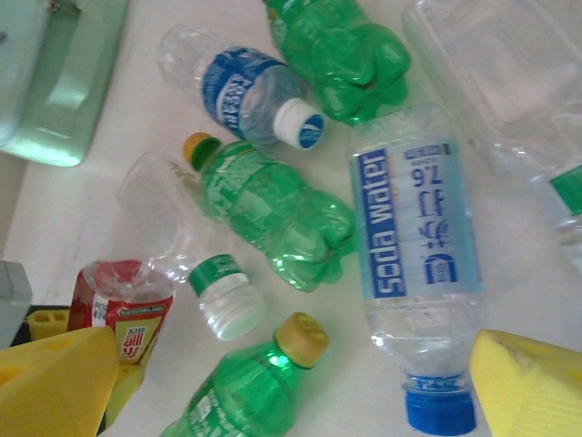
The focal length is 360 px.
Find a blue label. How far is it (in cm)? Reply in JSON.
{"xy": [229, 86], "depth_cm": 24.4}
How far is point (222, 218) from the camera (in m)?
0.243
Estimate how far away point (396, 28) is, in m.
0.253
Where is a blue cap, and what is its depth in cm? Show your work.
Location: (440, 406)
Edges: (407, 413), (474, 413)
Span in the image = 474 − 407 = 67 px
True span ≈ 3.0 cm
Distance = focal length × true span / span in the image = 360 × 3.0 / 67 = 16.1 cm
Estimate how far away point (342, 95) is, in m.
0.212
